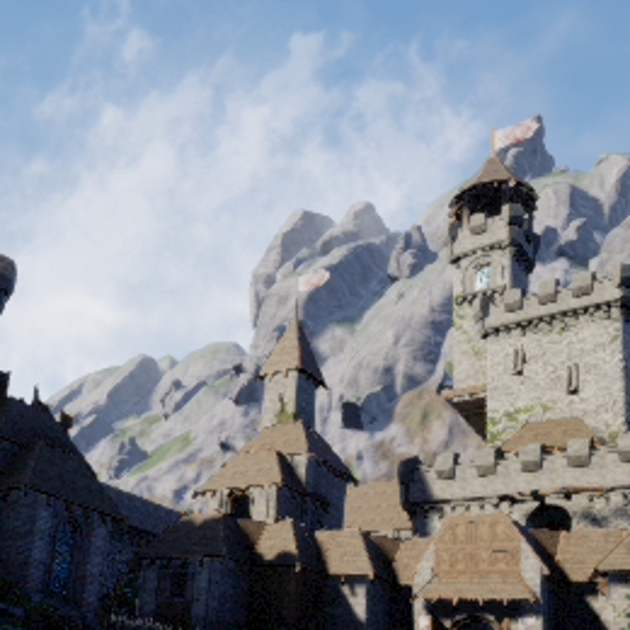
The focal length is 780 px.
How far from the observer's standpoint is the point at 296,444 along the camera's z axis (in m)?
54.2

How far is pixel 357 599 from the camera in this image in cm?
4351

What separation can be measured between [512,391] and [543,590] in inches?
1130

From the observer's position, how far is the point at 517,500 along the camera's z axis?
56826mm

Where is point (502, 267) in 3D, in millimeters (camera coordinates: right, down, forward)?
(15527, -3282, 75712)

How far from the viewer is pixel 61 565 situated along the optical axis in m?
36.0

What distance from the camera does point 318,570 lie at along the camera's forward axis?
145 ft

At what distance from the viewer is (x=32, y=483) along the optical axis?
34.9 m

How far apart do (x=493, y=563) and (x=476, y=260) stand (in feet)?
133

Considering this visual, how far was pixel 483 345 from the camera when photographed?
73.2 meters

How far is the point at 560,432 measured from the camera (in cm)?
6257

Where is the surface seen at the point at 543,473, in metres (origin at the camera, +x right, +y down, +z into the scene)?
(15.35, 11.33, 57.11)

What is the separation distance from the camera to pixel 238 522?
46499 millimetres

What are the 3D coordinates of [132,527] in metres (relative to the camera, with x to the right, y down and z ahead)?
(-13.98, 16.18, 57.07)
